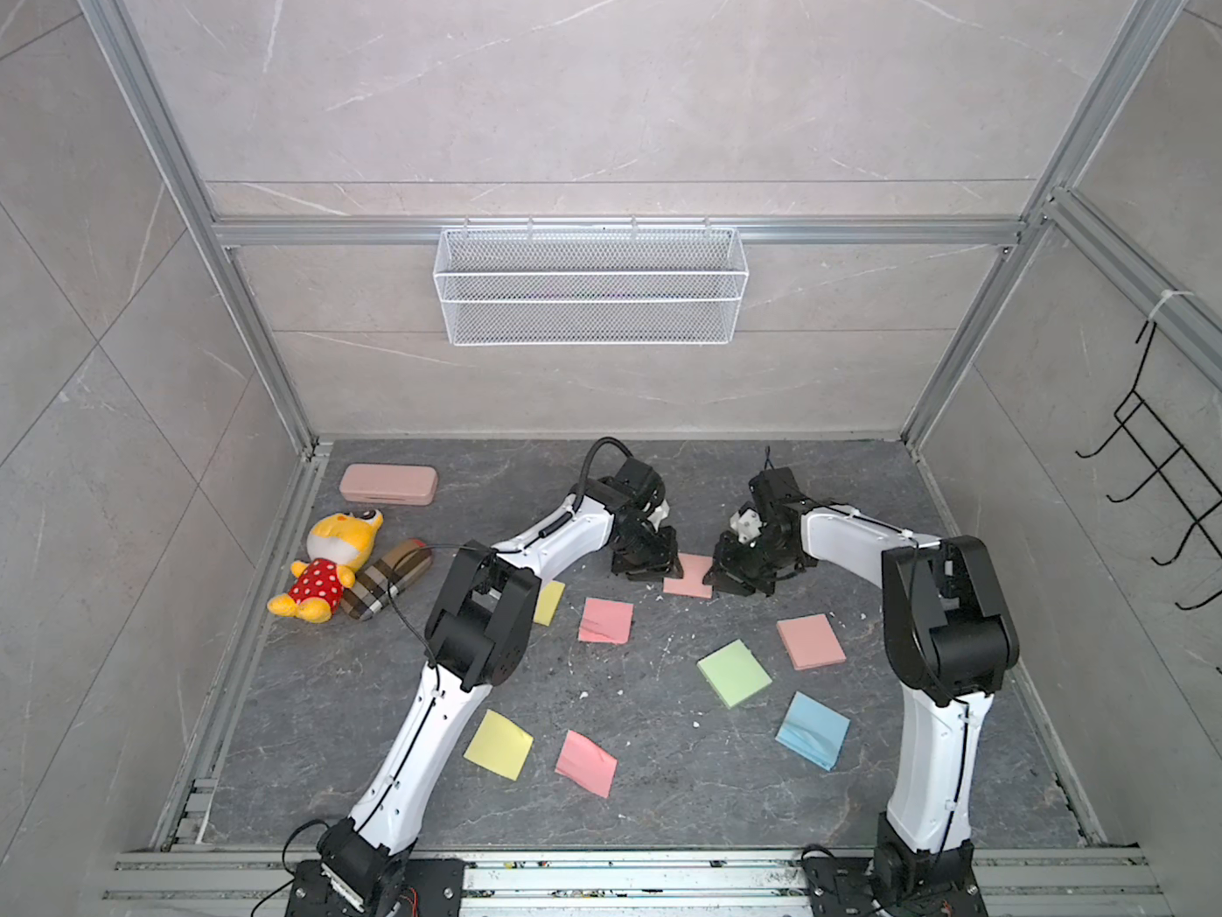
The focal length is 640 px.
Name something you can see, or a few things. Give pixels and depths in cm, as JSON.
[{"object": "blue memo pad", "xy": [818, 732], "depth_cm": 86.7}, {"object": "pink eraser case", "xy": [411, 485], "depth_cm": 112.6}]
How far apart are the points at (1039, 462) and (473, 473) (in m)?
0.92
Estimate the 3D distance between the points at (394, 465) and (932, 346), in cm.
98.8
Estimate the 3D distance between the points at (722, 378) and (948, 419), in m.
0.44
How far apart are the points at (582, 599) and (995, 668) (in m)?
0.57
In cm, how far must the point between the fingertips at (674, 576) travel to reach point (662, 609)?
5.8
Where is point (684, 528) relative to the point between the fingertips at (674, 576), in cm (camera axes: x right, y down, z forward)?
2.7, -7.3, 7.2
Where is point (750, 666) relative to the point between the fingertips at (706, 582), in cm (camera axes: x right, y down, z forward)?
4.8, 11.1, -8.7
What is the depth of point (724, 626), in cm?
97.7
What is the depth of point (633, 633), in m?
0.97
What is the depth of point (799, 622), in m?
0.97
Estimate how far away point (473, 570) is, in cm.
64.7
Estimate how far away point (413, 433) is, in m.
1.27
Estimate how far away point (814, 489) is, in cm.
116.3
